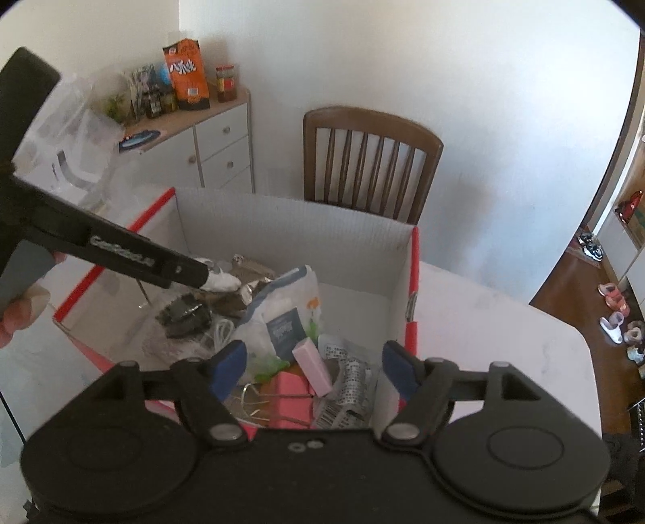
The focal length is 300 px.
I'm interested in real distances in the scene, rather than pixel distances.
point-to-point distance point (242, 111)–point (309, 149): 12 inches.
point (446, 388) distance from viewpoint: 3 inches.
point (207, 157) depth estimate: 35 inches.
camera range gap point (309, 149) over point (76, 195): 21 inches.
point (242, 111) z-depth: 38 inches.
